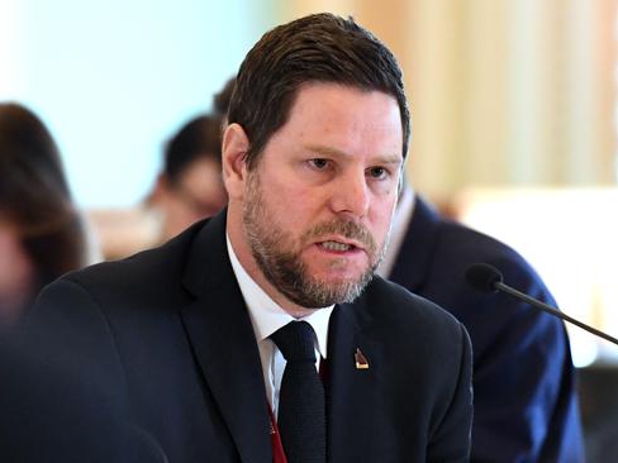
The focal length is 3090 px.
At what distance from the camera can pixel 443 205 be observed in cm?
1192

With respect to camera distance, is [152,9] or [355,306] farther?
[152,9]

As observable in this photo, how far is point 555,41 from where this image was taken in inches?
470

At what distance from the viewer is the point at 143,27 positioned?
42.1 feet

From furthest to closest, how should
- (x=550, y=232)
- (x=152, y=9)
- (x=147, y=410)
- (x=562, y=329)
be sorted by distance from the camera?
1. (x=152, y=9)
2. (x=550, y=232)
3. (x=562, y=329)
4. (x=147, y=410)

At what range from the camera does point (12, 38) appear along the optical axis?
42.6 feet

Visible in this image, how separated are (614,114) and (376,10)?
116 centimetres

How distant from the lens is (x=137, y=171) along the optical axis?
13127 millimetres

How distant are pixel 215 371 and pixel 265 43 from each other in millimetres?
485

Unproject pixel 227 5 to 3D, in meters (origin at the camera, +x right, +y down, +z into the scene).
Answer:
(-0.34, -0.95, 12.92)

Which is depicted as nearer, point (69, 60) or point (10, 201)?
point (10, 201)

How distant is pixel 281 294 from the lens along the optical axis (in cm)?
457

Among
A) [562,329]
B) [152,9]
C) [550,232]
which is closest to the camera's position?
[562,329]

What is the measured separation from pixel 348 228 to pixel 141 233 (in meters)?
8.28

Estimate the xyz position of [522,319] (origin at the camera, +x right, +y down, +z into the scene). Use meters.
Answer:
(0.41, 0.17, 5.94)

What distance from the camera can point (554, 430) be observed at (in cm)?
593

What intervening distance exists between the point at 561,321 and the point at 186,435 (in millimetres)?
1830

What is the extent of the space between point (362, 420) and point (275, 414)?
6.7 inches

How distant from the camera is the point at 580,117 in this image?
38.9 feet

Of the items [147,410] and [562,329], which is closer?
[147,410]

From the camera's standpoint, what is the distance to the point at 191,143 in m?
8.30

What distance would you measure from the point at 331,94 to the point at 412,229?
2.10 m

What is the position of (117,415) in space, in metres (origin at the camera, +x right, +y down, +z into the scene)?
(-0.16, 0.15, 2.53)
